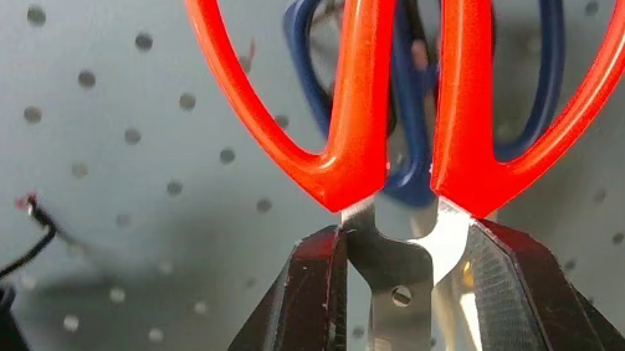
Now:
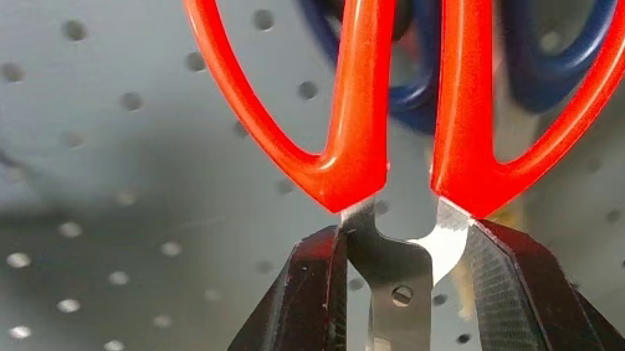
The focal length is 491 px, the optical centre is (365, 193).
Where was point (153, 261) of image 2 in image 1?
[186, 319]
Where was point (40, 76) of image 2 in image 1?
[102, 172]
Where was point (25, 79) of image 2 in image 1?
[88, 175]
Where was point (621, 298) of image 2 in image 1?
hidden
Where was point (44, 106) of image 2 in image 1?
[103, 195]
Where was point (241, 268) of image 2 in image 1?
hidden
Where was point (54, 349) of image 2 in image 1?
out of view
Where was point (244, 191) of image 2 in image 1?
[263, 257]
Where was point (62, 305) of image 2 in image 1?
out of view
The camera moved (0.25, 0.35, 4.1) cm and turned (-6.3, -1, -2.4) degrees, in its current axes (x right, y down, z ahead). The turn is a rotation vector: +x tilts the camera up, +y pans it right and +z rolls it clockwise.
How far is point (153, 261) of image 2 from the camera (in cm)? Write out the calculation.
Match in image 1: (186, 319)
Lens distortion: small
With the camera's turn undone = (186, 319) rotated by (6.3, 1, 2.4) degrees = (195, 255)
Disparity in x = 195 - 153 = 42 px
Pixels from centre = 195 - 365 = -170 px
Depth = (focal length * move right - pixels from centre * move ahead) / disparity = (491 * 0.25 - (-170) * 4.1) / 42 = (122.75 - (-697)) / 42 = 819.75 / 42 = 19.5 cm
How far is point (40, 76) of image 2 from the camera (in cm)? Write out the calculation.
Match in image 1: (102, 172)
Lens distortion: small
With the camera's turn undone = (102, 172) rotated by (6.3, 1, 2.4) degrees = (112, 107)
Disparity in x = 112 - 40 = 72 px
Pixels from centre = 112 - 365 = -253 px
Depth = (focal length * move right - pixels from centre * move ahead) / disparity = (491 * 0.25 - (-253) * 4.1) / 72 = (122.75 - (-1037.3)) / 72 = 1160.05 / 72 = 16.1 cm
